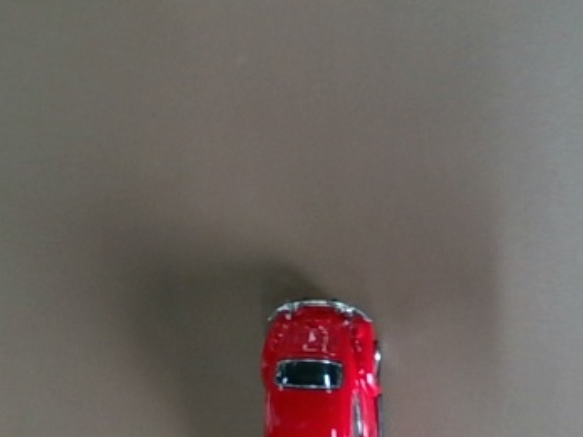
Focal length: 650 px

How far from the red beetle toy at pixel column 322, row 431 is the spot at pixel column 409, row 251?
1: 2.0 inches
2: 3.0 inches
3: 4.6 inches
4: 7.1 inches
2
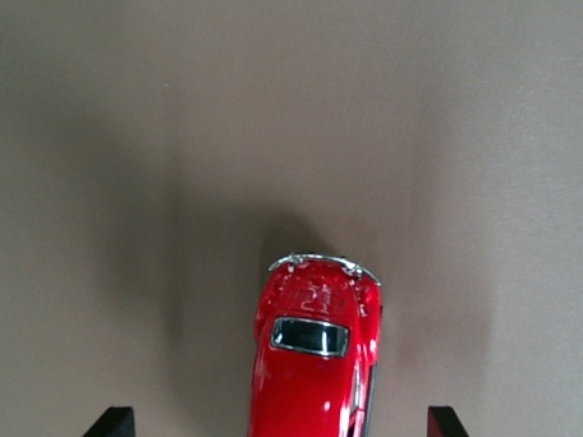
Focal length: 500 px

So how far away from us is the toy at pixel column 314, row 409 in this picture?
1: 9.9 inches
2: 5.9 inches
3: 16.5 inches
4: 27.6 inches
2
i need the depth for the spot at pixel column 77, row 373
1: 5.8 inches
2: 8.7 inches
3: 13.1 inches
2
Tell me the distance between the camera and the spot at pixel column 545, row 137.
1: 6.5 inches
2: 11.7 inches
1
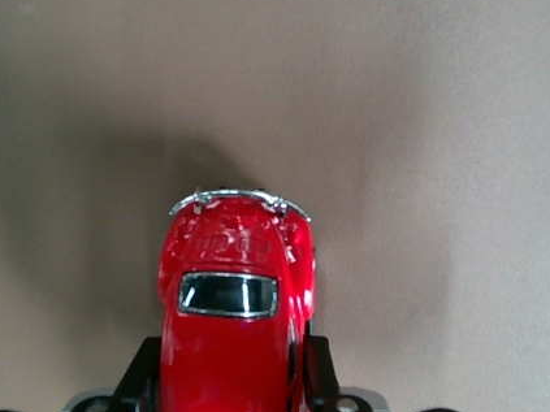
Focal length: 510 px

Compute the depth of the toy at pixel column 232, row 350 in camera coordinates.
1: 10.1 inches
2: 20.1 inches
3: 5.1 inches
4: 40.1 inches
3
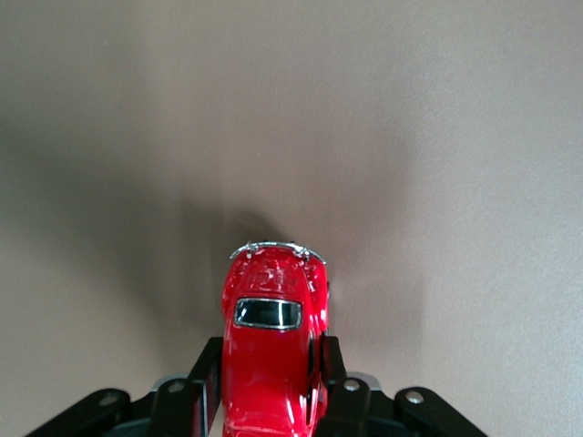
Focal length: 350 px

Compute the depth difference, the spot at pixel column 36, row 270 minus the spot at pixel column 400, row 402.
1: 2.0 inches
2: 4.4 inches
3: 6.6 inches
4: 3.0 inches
4
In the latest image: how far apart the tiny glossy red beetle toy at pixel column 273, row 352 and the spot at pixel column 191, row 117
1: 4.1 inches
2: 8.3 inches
1
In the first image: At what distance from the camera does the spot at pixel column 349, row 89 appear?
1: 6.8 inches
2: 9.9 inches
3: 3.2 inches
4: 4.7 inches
2
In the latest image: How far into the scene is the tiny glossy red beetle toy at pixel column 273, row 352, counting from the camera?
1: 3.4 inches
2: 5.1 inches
2
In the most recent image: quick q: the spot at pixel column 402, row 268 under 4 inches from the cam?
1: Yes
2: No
2
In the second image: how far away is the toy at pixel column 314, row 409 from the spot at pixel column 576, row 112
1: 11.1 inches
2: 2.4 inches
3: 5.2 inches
3
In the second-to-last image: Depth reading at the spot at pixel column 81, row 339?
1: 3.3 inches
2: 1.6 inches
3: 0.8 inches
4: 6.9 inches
4
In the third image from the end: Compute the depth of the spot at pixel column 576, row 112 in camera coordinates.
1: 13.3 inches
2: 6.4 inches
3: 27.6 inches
2
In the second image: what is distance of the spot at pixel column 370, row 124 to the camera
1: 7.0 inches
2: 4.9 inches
1
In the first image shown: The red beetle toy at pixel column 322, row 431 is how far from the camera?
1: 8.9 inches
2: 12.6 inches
1
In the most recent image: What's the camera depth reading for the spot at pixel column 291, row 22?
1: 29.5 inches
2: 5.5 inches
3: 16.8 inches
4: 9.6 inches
2
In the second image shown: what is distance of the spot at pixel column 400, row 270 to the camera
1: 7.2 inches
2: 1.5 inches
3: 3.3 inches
1
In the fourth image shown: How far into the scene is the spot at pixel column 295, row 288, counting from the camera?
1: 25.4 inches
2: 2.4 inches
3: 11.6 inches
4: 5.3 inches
4
